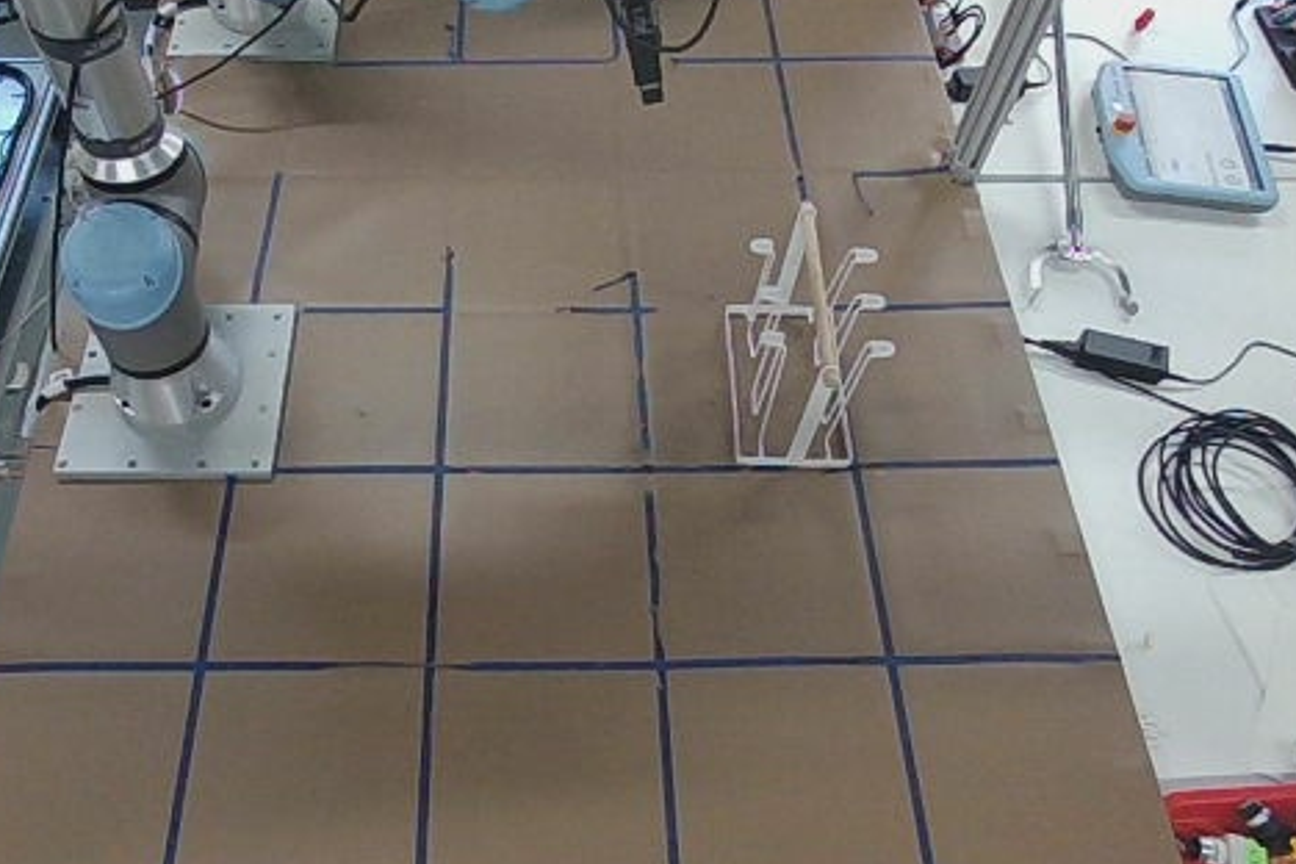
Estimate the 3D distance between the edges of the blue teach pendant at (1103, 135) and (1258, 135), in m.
0.227
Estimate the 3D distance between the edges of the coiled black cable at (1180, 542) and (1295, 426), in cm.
22.6
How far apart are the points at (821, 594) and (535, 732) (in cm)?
34.1
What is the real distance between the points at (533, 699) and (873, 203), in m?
0.842
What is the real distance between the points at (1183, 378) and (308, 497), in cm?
111.9
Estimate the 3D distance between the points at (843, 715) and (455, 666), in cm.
39.8
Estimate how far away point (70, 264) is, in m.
1.025
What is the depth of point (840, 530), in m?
1.136
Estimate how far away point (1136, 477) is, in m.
1.251
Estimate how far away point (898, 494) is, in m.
1.156
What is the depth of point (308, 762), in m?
1.012
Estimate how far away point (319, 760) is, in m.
1.014
